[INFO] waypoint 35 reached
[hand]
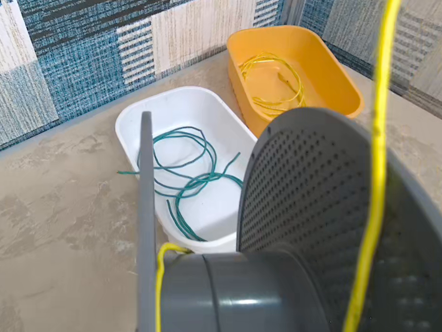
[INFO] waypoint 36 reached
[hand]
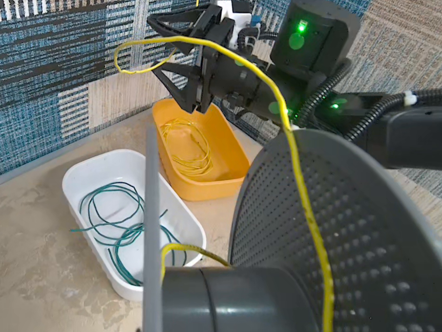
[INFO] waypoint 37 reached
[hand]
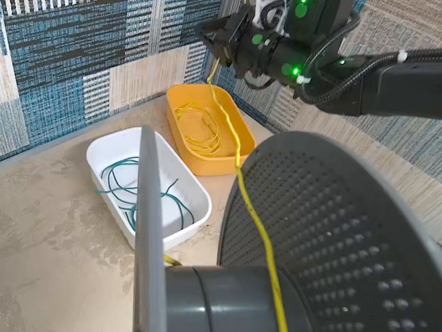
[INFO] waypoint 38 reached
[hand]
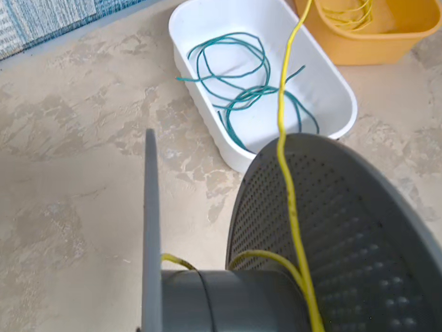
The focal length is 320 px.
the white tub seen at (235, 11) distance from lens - 48.8 cm
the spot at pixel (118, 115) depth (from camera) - 42.6 cm
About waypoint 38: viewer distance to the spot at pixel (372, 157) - 46.1 cm
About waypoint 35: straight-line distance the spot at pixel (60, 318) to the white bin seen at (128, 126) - 25.9 cm
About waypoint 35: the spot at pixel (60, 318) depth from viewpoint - 33.2 cm
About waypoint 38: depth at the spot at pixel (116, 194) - 37.8 cm
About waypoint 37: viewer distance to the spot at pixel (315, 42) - 45.2 cm
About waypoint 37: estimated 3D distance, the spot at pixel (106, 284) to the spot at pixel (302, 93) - 39.3 cm
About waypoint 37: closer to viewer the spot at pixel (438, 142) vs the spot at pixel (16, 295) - the spot at pixel (16, 295)
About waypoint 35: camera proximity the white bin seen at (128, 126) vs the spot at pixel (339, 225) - the spot at pixel (339, 225)
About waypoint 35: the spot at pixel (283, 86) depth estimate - 62.7 cm
